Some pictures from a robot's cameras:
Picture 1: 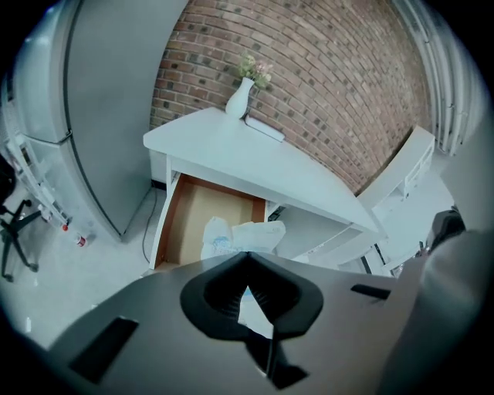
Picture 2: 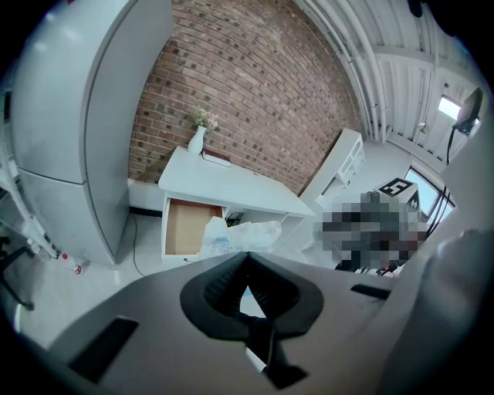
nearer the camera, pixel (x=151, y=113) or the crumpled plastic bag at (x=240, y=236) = The crumpled plastic bag at (x=240, y=236)
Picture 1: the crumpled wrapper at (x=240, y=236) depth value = 0.123 meters
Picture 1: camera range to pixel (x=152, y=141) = 0.161 meters
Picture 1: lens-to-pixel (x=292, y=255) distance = 0.856 meters
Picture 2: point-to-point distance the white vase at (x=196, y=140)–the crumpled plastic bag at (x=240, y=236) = 0.878 meters
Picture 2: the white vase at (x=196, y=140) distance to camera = 0.777 meters
